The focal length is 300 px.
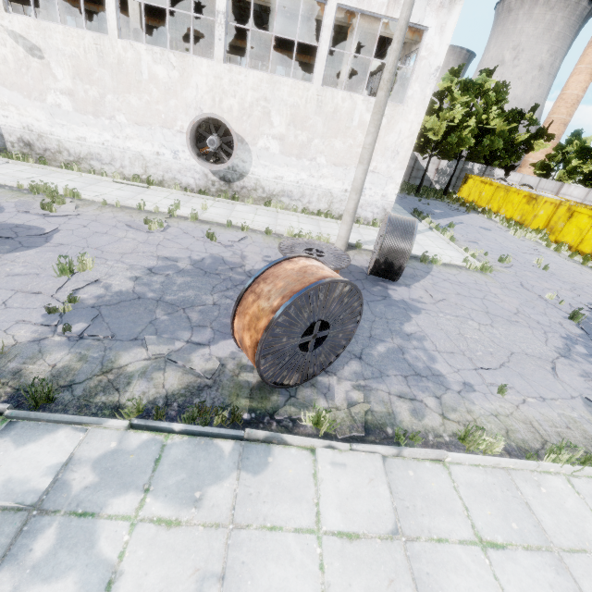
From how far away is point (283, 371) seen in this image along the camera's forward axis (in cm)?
470

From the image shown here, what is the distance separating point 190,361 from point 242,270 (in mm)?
3866

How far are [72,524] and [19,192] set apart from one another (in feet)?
39.4

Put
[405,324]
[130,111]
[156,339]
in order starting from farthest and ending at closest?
1. [130,111]
2. [405,324]
3. [156,339]

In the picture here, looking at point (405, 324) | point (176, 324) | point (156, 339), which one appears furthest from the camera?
point (405, 324)

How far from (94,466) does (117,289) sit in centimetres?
412

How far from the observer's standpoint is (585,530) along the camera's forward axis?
3939 mm

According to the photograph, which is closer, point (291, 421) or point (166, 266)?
point (291, 421)

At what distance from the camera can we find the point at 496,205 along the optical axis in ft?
88.9

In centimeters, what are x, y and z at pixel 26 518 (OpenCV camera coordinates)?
(-270, 223, 296)

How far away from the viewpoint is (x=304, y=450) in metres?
4.17

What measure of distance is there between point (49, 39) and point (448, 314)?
58.7ft

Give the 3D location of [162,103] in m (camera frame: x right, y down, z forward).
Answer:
(-5.74, -8.29, 12.72)

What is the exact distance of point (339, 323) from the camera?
492 cm

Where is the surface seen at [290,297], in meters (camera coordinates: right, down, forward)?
(-0.07, 0.02, 4.01)

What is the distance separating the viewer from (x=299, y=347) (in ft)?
15.9

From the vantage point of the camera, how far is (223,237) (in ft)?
34.0

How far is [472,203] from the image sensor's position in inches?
1145

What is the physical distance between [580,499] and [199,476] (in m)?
5.42

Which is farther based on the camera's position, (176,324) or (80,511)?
(176,324)

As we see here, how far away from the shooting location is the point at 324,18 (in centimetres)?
1153

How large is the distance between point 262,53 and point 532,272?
27691 mm
